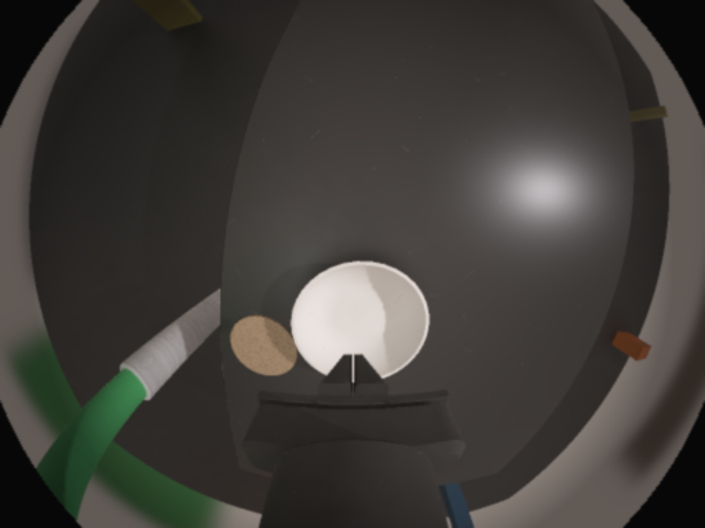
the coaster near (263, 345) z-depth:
26 cm
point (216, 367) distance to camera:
122 cm
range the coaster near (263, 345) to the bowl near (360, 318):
12 cm
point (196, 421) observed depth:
137 cm
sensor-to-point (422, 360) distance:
28 cm
